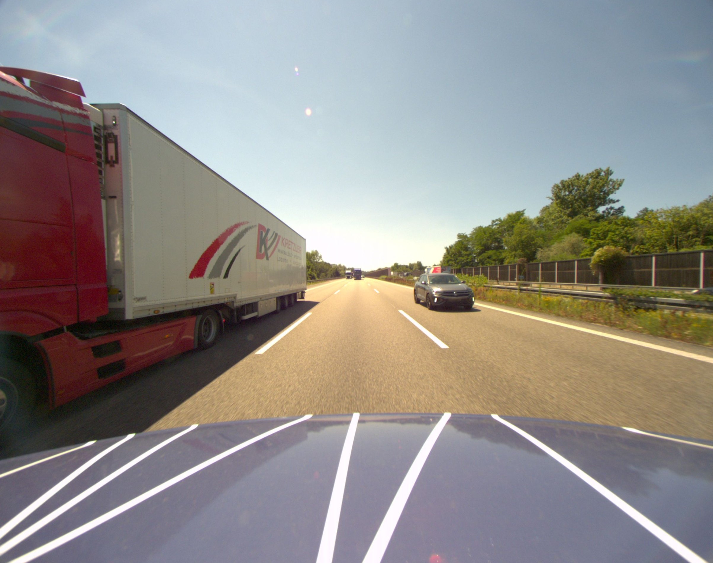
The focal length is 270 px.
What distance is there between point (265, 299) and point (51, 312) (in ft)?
21.7

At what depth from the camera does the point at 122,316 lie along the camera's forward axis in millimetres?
3952

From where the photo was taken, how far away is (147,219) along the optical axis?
419 centimetres

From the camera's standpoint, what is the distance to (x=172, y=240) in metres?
4.74

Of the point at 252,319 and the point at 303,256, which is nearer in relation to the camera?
the point at 252,319

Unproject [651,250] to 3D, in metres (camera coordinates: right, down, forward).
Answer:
(33.48, -3.52, 30.52)

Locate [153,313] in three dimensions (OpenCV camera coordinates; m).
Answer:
(-3.24, 0.50, 4.31)

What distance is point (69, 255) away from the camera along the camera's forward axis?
311cm

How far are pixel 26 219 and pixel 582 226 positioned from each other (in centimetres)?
6177

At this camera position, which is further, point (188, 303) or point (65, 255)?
point (188, 303)

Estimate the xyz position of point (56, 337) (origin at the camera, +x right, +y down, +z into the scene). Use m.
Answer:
(-3.28, 0.61, 2.95)

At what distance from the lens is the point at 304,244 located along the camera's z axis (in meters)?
16.7

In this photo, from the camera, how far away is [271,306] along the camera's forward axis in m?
10.1

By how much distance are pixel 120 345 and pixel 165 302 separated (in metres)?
0.96

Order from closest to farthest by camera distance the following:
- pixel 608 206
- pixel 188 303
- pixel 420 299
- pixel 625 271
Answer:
pixel 188 303
pixel 420 299
pixel 625 271
pixel 608 206

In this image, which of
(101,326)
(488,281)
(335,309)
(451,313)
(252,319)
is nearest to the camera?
(101,326)

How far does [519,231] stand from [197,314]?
2438 inches

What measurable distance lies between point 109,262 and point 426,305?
12.2 metres

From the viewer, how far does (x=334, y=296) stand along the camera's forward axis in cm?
2101

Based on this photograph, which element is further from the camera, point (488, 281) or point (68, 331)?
point (488, 281)

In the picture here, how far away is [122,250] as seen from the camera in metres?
3.94

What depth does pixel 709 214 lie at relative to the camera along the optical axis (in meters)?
31.7

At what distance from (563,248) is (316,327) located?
4976cm
